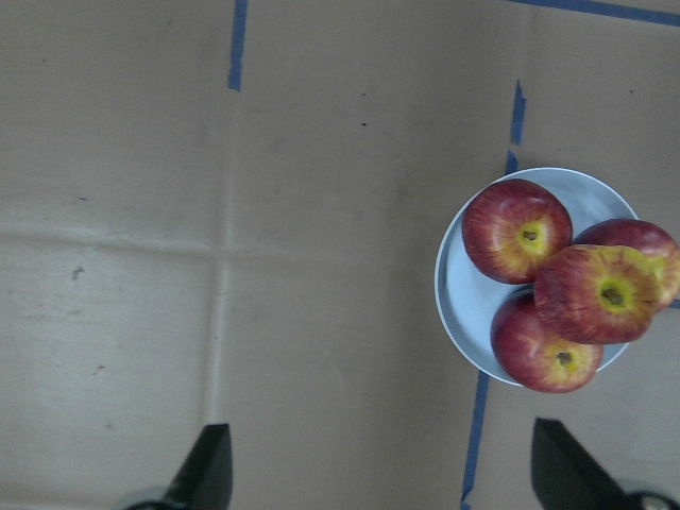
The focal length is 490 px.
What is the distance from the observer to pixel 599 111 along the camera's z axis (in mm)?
415

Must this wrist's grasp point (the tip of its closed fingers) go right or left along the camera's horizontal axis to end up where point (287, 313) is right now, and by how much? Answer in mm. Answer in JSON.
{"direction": "left", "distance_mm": 58}

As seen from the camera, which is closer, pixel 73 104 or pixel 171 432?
pixel 73 104

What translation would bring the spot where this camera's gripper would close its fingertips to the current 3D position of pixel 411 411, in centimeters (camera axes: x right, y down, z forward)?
(4.9, 7.9, 27.1)

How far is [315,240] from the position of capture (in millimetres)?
415

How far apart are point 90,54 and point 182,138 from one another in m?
0.097

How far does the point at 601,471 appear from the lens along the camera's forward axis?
115mm

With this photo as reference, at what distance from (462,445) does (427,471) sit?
38 millimetres

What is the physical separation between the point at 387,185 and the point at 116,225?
0.744 ft

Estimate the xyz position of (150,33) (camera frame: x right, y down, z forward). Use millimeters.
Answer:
(-154, -178, 396)

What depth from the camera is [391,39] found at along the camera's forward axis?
0.404 meters

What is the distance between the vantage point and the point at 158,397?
0.421 metres

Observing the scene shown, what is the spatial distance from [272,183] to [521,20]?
245 millimetres

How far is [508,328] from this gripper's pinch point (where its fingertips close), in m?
0.247

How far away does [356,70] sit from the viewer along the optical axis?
0.405m

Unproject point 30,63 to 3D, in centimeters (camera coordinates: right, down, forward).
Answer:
(-25.0, -15.4, 39.4)

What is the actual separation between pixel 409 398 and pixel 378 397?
0.088ft

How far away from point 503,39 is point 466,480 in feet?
1.248

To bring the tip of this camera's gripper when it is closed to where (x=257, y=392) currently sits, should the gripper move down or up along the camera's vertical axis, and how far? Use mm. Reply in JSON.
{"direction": "down", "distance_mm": 60}

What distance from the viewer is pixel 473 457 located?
17.22 inches

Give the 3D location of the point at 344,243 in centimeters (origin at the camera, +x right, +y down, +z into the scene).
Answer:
(0.2, -0.9, 41.6)

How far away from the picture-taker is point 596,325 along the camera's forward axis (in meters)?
0.299

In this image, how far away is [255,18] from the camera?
398 millimetres

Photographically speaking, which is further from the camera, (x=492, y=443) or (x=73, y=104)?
(x=492, y=443)
